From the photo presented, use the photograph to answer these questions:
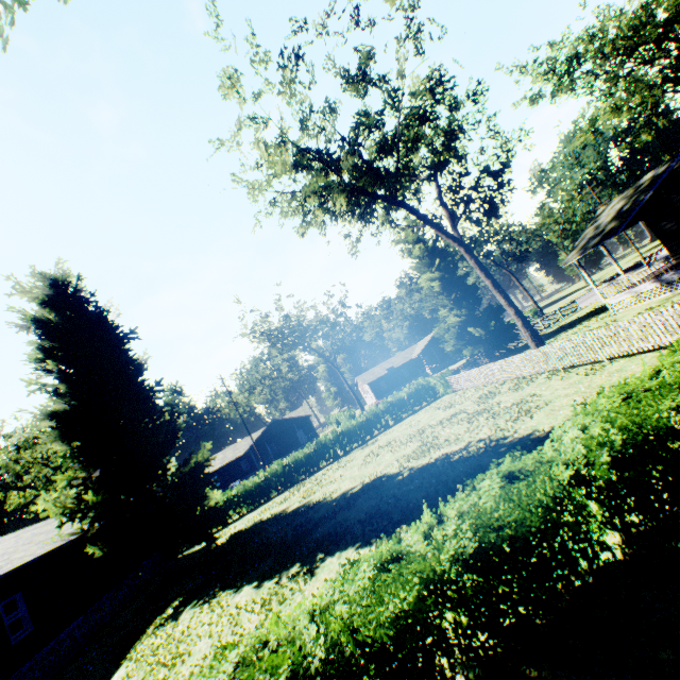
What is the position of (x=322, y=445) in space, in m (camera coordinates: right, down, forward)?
(-1.47, 8.87, 28.52)

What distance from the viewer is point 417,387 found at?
1185 inches

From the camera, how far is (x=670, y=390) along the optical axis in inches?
194

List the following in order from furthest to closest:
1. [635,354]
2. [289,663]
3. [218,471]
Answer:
[218,471] > [635,354] > [289,663]

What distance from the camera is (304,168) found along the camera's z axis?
20.9 meters

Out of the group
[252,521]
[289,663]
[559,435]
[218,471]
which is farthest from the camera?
[218,471]

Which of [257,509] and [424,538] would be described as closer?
[424,538]

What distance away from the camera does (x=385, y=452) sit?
66.6ft

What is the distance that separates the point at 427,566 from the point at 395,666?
1042mm

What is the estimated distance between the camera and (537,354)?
55.8ft

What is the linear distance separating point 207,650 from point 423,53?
22.0m

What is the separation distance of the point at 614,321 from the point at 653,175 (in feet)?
30.7

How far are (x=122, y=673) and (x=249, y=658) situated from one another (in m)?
10.1

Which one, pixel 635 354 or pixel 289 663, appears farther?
pixel 635 354

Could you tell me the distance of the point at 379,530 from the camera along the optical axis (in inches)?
392

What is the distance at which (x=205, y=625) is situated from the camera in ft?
34.1

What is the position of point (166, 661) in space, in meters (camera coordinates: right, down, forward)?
(-4.85, 8.97, 9.49)

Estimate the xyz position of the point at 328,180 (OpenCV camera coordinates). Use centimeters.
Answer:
(-60, -858, 1823)

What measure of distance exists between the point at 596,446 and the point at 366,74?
58.4 ft

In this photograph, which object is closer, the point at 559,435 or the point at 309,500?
the point at 559,435

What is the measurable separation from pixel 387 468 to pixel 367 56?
18.7m

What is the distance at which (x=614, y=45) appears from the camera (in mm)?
30688

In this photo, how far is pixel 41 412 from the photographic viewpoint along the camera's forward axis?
717 inches
